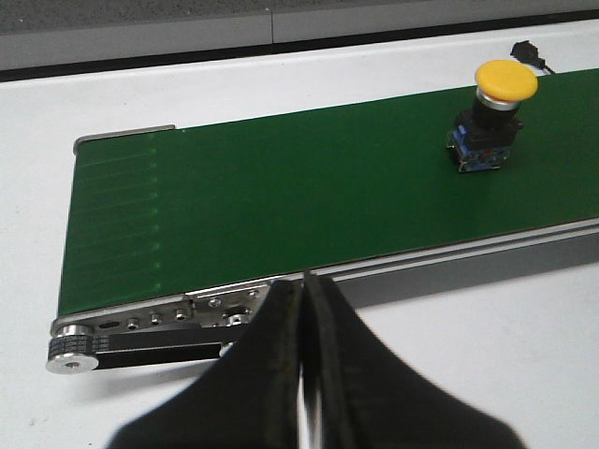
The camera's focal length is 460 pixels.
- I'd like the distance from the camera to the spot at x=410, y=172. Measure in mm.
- 342 millimeters or so.
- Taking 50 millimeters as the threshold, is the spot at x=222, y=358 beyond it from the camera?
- Yep.
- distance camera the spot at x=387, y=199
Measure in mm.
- About 326 millimeters from the camera.
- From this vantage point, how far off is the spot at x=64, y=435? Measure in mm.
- 296 millimeters or so.
